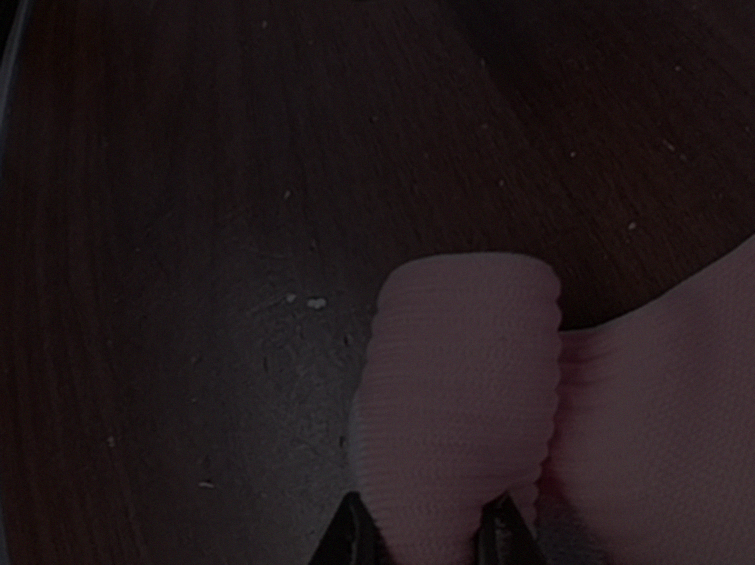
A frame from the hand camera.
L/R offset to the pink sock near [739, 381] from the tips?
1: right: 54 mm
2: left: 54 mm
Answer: 1
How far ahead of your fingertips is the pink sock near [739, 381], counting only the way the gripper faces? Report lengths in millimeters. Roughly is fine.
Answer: 6 mm
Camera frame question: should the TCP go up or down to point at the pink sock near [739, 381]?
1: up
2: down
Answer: 1
